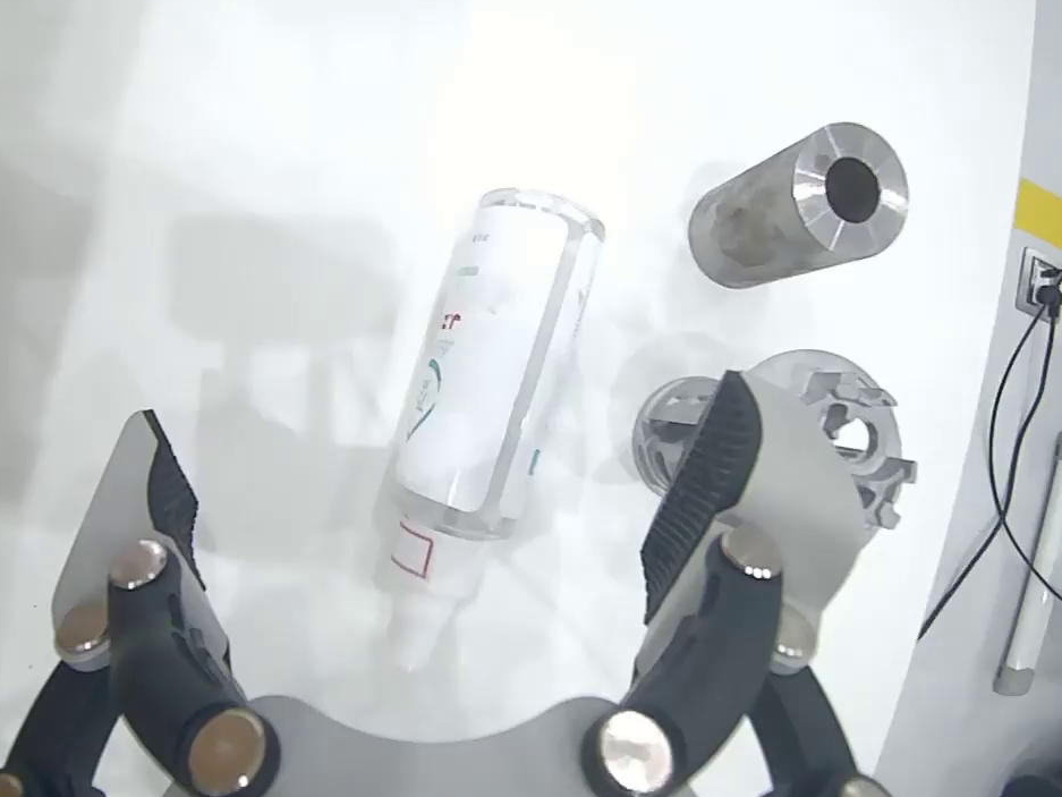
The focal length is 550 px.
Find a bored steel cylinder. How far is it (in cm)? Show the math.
Location: (792, 217)
Edges: (768, 158), (829, 267)
Span in the image = sqrt((829 - 768)**2 + (267 - 158)**2) = 125 px
Real span ~ 3.5 cm
Distance = focal length * real span / span in the image = 550 * 3.5 / 125 = 15.4 cm
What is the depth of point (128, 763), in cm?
16.9
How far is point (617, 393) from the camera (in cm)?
18.8
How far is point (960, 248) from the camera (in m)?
0.207
